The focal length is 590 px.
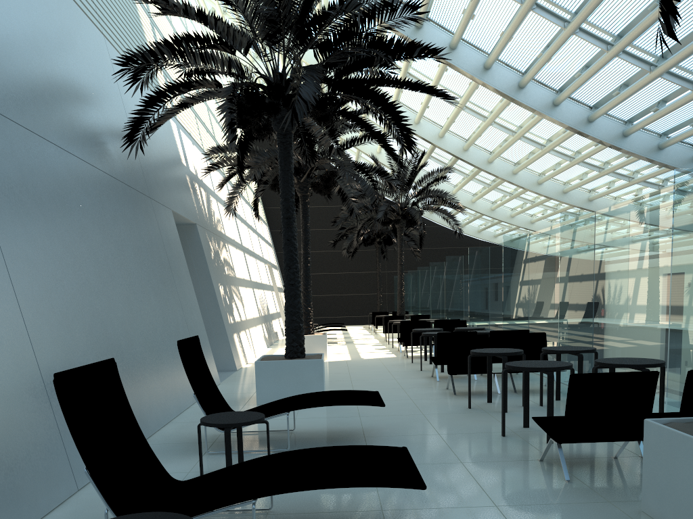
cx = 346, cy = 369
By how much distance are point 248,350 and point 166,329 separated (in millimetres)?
6760

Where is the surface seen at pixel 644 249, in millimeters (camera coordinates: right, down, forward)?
(3608, -1456, 7142)

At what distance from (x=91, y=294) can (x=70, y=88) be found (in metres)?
2.85

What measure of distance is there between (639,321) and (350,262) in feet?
87.9

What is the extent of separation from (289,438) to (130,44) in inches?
349

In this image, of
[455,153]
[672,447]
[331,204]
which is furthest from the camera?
[331,204]

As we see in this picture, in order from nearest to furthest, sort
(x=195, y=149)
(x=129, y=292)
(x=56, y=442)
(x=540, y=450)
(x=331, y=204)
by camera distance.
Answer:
(x=56, y=442) → (x=540, y=450) → (x=129, y=292) → (x=195, y=149) → (x=331, y=204)

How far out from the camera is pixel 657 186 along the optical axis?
17888 millimetres

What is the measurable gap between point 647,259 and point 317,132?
20.0 feet

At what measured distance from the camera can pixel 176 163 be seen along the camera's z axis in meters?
12.2

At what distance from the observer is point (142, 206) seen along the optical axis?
8.86 metres

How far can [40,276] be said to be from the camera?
5.15m

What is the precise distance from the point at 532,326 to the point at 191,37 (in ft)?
24.7

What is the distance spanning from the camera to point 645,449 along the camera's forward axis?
3969mm

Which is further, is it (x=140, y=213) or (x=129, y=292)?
(x=140, y=213)

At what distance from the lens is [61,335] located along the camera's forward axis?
5.26 meters

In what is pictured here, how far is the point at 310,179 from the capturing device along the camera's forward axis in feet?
47.2

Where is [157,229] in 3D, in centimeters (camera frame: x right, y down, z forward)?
(-300, -222, 937)

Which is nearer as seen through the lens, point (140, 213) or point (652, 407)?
point (652, 407)

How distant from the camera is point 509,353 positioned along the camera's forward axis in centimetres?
752

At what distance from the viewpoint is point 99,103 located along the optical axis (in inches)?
316

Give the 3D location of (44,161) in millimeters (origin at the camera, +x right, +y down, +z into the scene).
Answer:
(-2981, -2055, 5821)

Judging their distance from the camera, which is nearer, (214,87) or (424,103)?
(214,87)
